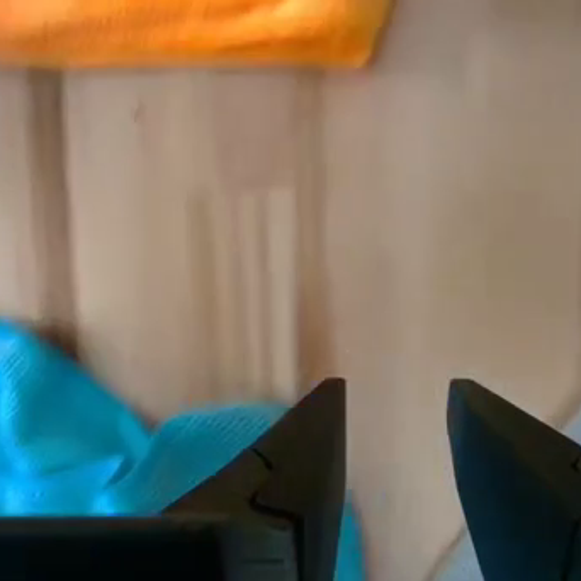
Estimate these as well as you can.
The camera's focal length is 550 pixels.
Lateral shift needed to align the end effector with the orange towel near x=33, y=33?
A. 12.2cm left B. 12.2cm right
A
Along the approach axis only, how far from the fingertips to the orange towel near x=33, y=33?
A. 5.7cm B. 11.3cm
B
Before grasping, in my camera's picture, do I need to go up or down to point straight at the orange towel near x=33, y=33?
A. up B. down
A
